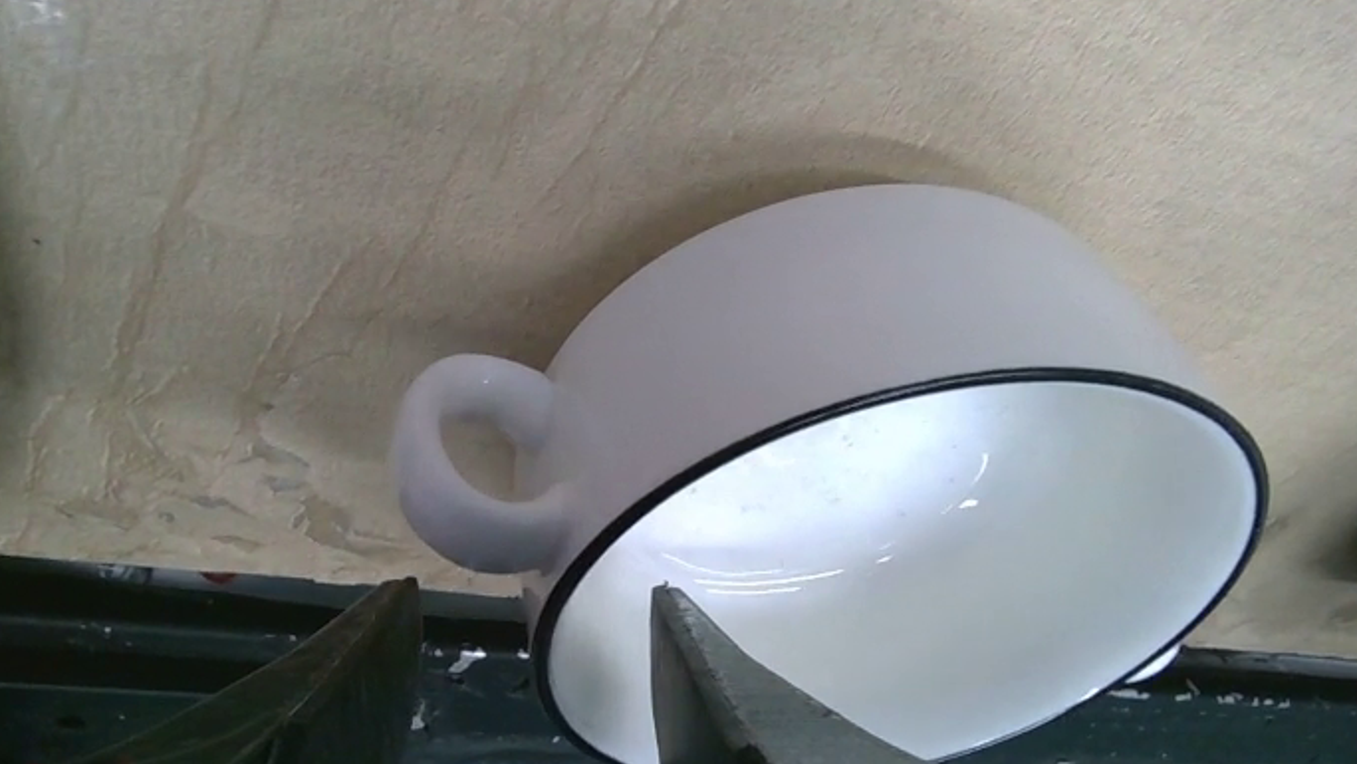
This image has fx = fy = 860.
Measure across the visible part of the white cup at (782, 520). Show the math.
Actual size ~ 9.0 cm
Endpoints: (535, 641), (1167, 334)
Apparent size = sqrt((1167 - 535)**2 + (641 - 334)**2) = 703 px
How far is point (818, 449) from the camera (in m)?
0.17
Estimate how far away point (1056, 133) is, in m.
0.13
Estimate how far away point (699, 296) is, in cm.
11.3
